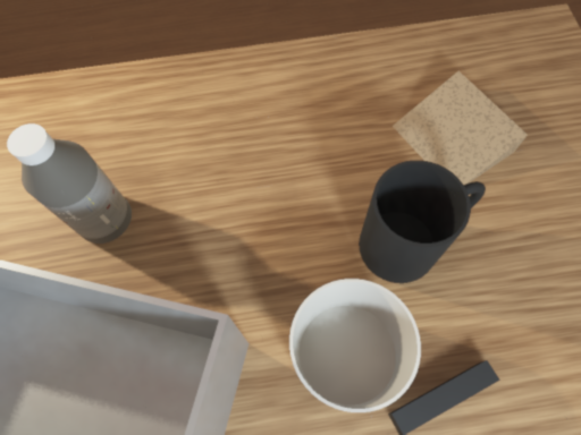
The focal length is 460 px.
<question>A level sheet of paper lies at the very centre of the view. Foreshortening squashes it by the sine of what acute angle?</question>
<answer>66°.</answer>
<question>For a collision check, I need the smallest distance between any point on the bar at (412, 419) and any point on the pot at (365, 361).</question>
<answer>0.5 in.</answer>
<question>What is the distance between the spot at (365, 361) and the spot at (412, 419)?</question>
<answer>2.4 in.</answer>
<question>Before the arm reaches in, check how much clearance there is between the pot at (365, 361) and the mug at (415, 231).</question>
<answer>1.2 in.</answer>
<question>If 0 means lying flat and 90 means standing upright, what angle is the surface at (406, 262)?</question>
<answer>90°.</answer>
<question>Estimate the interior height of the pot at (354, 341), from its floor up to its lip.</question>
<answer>2.7 in.</answer>
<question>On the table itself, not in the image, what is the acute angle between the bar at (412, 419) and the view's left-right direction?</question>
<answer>27°.</answer>
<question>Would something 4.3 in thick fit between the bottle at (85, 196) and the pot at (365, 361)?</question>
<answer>Yes.</answer>
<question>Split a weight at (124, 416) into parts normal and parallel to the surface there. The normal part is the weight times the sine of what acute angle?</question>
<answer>90°.</answer>
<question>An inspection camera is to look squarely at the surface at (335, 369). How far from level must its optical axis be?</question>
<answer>90°.</answer>
